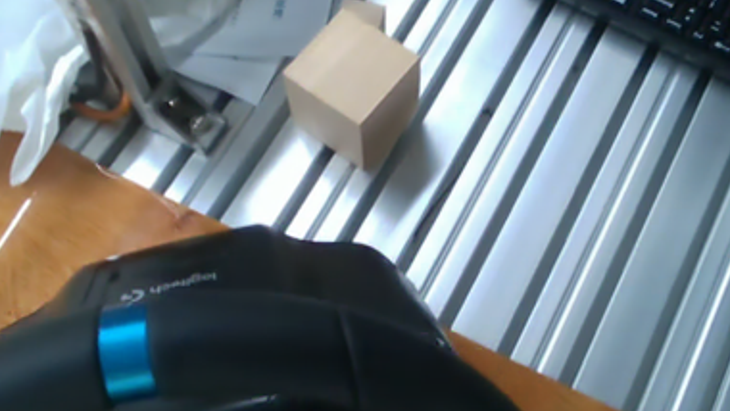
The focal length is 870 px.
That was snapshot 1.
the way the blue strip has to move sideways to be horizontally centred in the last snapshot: right.
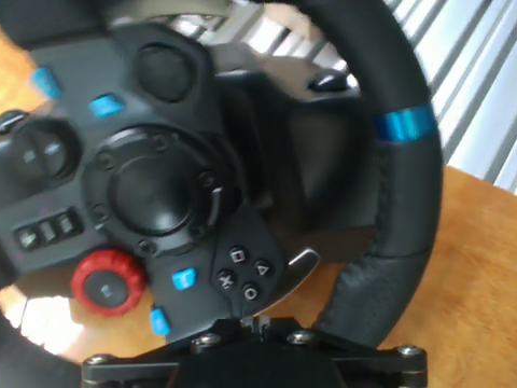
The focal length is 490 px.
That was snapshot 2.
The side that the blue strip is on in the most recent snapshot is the right.
